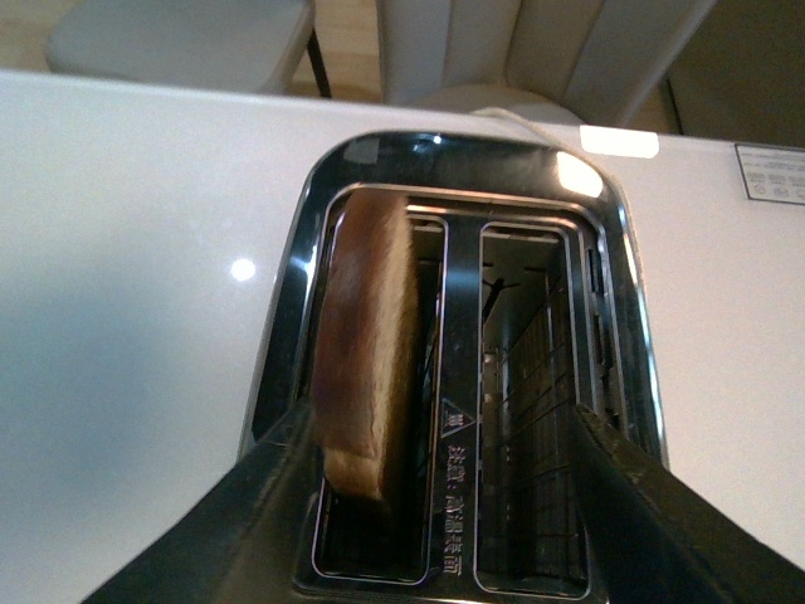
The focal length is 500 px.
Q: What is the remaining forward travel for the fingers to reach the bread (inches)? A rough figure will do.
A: Approx. 2 inches.
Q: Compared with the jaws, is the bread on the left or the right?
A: Left.
